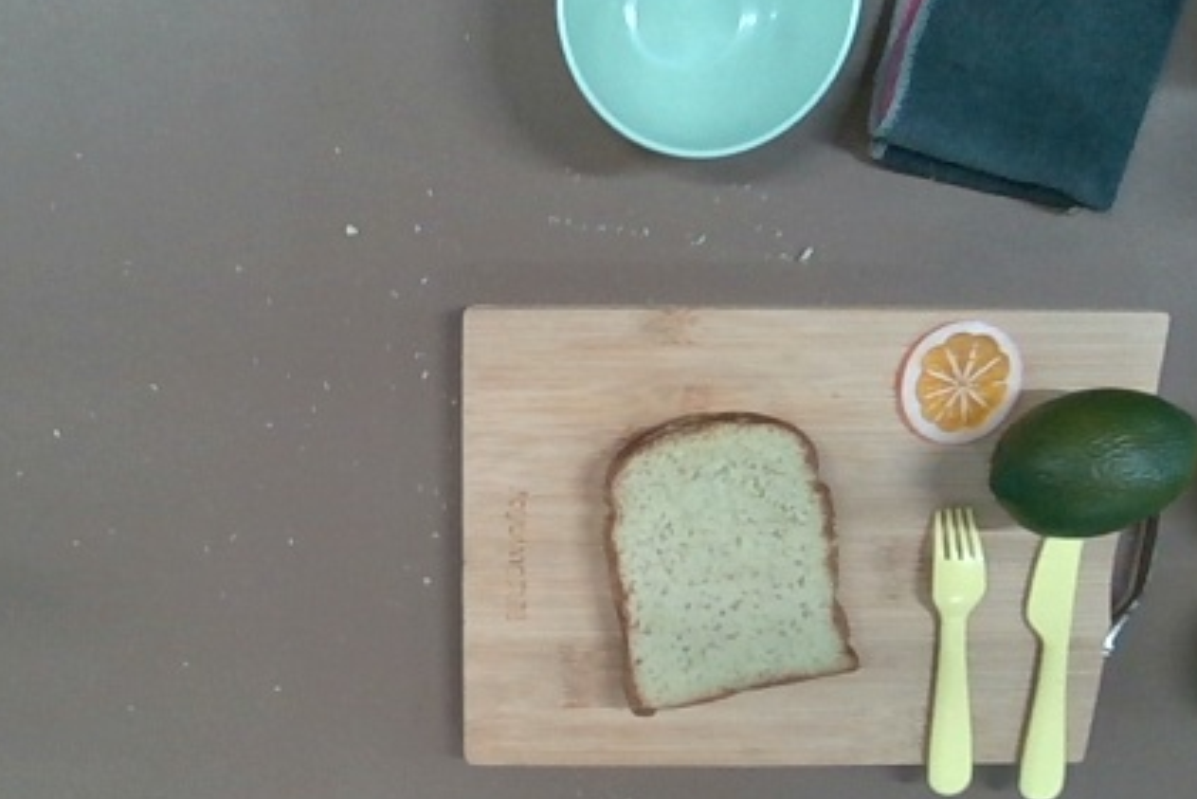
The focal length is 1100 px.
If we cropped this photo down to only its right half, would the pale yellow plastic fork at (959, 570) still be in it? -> yes
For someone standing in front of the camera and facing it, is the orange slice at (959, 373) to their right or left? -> left
